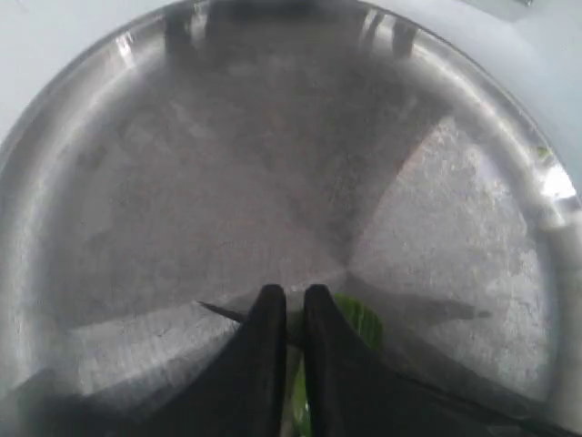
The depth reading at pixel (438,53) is 23 cm.
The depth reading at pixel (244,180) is 19 cm.
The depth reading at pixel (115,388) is 15 cm.
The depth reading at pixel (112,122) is 17 cm.
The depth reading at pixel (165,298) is 16 cm.
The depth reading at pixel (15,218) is 15 cm.
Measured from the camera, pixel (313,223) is 19 cm away.
